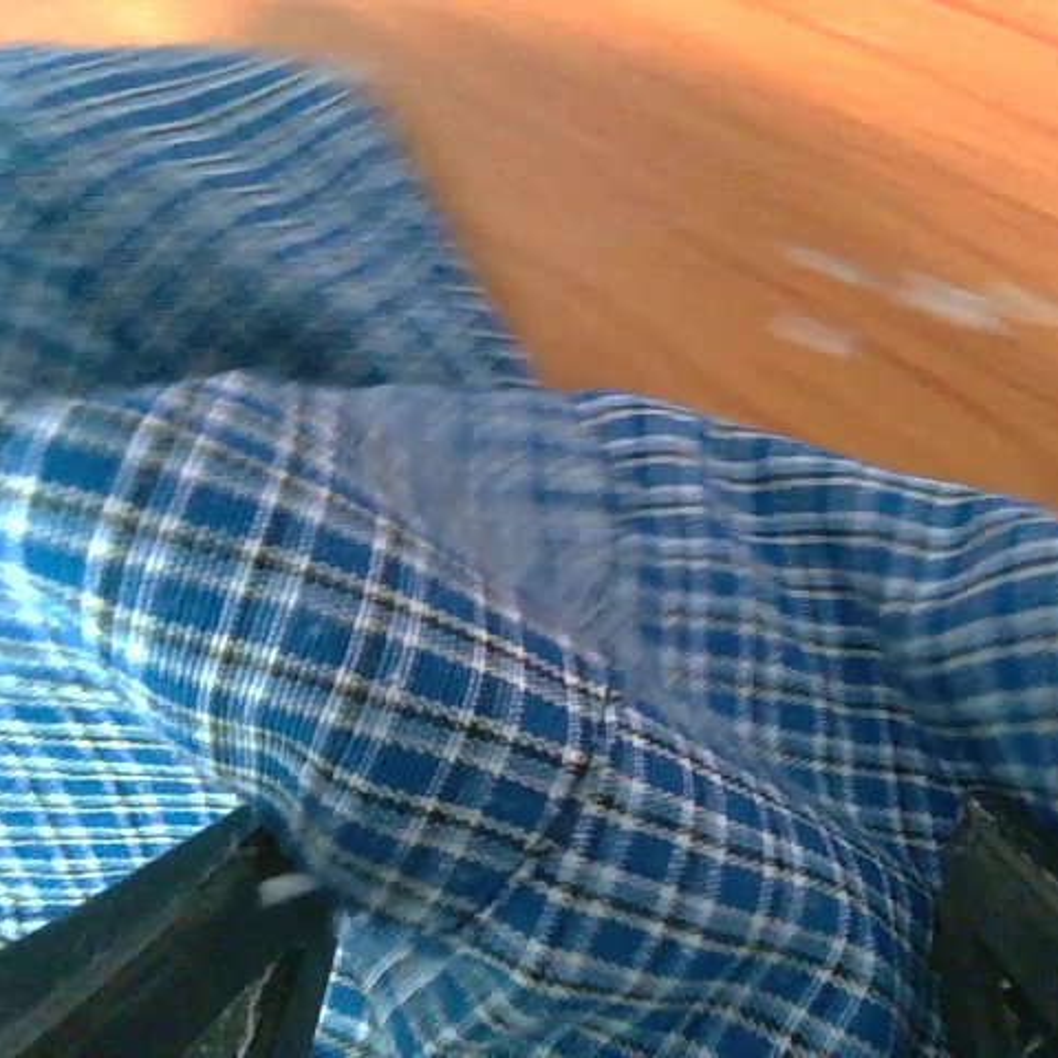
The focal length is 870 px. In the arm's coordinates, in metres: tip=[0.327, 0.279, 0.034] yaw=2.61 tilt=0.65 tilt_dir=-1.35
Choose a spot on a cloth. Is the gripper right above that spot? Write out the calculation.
Cloth: at (616, 693)
Going straight down, the gripper lands at: (645, 818)
Offset right in the picture: about 0.004 m
Offset up in the picture: about 0.017 m
Picture right, in the arm's axes = (cos(yaw), sin(yaw)) = (cos(2.61), sin(2.61)) = (-0.862, 0.507)
Picture up, in the arm's axes = (-sin(yaw), cos(yaw)) = (-0.507, -0.862)
Move = offset right * picture right + offset up * picture up = 0.004 * (-0.862, 0.507) + 0.017 * (-0.507, -0.862) = (-0.012, -0.013) m
Target = tip + move = (0.327, 0.279) + (-0.012, -0.013) = (0.315, 0.266) m
Length of the move = sqrt((-0.012)^2 + (-0.013)^2) = 0.018 m
Lined up (within 0.02 m)? 0.018 < 0.02, so yes
